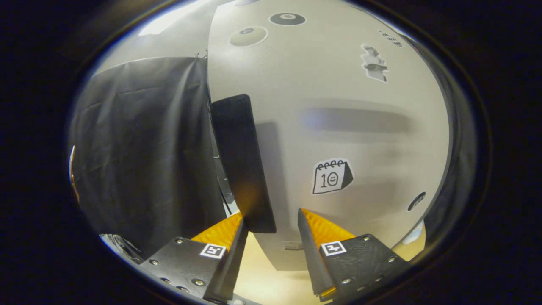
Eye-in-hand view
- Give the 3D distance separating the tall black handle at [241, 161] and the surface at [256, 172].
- 1.6 cm
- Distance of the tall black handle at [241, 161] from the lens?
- 10.9 cm
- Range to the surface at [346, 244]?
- 6.7 cm
